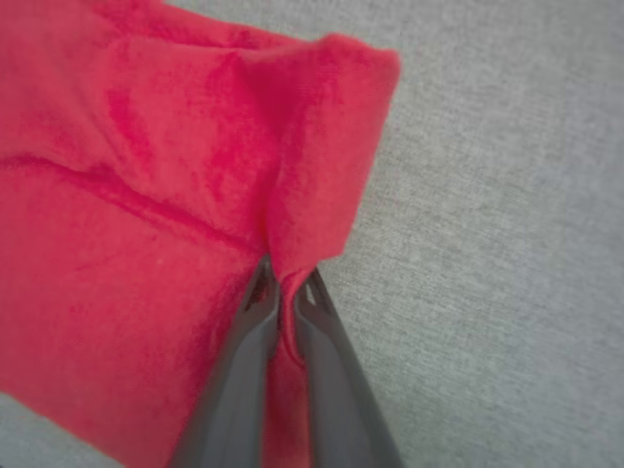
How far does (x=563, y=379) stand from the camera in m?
0.115

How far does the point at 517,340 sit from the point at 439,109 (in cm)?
8.5

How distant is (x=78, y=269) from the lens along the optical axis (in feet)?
0.357

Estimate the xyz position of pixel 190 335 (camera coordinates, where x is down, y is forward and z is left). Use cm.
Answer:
(3.6, 10.9, 4.3)

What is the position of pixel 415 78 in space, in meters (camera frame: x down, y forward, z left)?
(-0.057, 0.121, -0.038)

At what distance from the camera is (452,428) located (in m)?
0.113

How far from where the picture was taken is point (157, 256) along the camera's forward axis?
111mm

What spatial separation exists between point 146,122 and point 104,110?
16 millimetres

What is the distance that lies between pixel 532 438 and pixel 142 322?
14.2cm

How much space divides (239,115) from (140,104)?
0.039m

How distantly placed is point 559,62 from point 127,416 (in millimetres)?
205

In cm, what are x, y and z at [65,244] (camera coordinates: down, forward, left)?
(0.4, 10.8, 9.2)

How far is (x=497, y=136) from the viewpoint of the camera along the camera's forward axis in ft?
0.396

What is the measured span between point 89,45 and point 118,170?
0.174 feet

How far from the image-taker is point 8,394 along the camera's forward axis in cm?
10.8

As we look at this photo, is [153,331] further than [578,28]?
No

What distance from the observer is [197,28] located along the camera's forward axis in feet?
0.381

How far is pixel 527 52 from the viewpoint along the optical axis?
0.126m

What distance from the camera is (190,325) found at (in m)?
0.109
